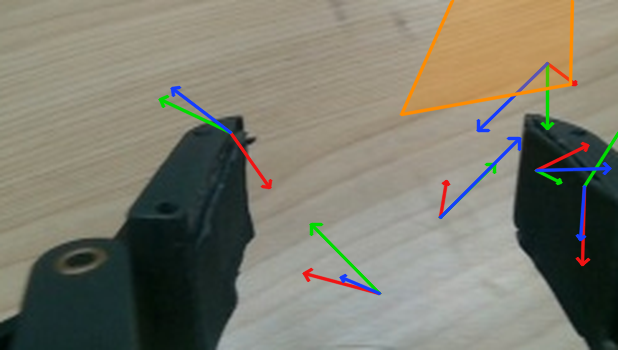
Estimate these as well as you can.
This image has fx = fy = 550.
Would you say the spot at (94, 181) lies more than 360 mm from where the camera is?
No.

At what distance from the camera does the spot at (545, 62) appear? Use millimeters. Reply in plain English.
The camera is 195 mm from the spot at (545, 62).

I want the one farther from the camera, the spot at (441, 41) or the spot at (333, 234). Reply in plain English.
The spot at (441, 41) is deeper.

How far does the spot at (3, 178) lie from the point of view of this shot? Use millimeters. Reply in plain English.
Approximately 185 mm.

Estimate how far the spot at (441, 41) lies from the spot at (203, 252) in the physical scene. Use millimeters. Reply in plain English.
Around 154 mm.

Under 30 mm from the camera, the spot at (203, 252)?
No.

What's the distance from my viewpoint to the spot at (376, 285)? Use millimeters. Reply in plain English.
About 162 mm.

